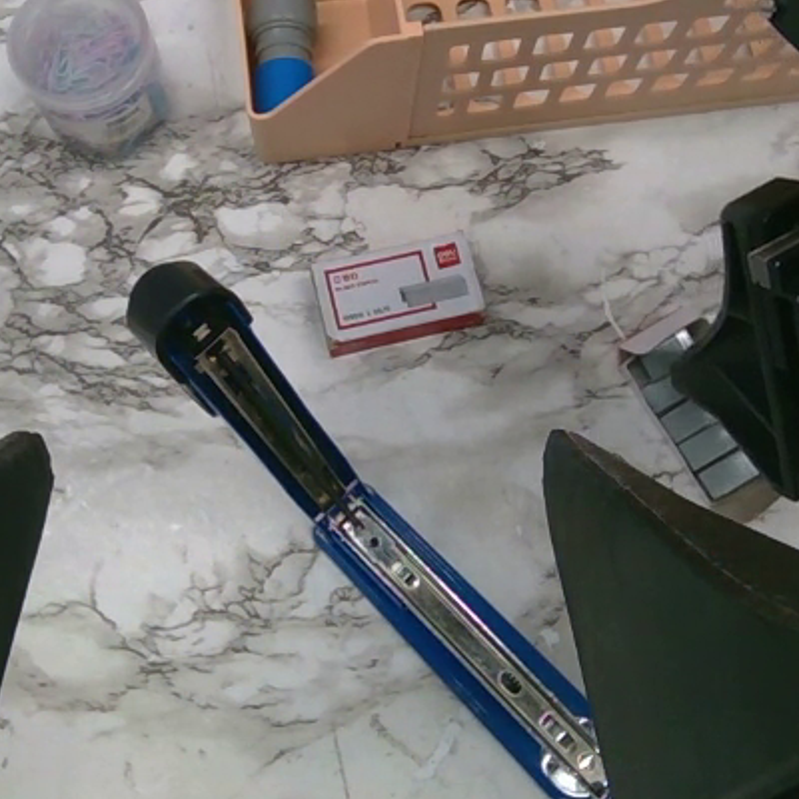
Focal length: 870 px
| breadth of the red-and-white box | 4.0 centimetres |
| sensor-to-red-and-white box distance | 36.6 centimetres |
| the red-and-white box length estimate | 6.7 centimetres |
